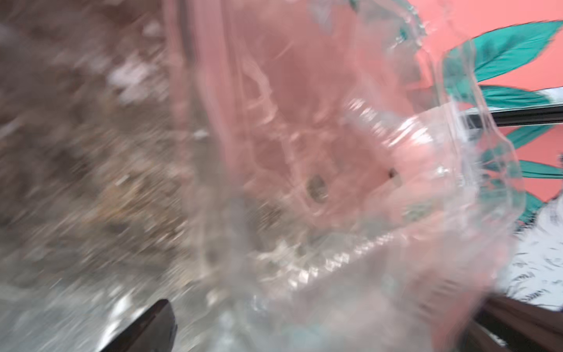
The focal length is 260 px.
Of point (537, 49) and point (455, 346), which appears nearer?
point (455, 346)

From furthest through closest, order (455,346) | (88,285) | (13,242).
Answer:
1. (88,285)
2. (13,242)
3. (455,346)

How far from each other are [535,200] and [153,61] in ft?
2.657

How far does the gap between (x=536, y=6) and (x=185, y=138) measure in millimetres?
532

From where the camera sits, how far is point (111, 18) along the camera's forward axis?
0.512 feet

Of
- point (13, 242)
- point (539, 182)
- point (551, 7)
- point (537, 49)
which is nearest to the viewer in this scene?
point (13, 242)

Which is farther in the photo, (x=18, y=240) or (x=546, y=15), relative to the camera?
(x=546, y=15)

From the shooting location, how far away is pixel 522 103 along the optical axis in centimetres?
58.9

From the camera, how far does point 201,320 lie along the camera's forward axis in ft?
0.679

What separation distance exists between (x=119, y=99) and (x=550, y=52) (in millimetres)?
669

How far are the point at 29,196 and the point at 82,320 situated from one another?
6.8 cm

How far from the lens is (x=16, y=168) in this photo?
0.434ft

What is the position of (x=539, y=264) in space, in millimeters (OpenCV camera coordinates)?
(582, 187, 560)

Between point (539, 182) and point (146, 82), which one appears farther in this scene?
point (539, 182)

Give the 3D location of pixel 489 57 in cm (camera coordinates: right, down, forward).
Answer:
(40.8, -21.7, 47.6)

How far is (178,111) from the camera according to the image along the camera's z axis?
0.188 metres

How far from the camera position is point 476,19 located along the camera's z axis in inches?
15.90

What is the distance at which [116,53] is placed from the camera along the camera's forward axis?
0.159m

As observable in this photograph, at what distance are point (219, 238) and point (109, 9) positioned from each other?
15.8cm

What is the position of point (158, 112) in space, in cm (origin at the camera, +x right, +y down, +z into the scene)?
(-8.1, -4.0, 17.8)

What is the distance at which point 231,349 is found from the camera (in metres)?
0.230

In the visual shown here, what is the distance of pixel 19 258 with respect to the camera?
135 millimetres

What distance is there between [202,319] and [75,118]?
0.500 ft
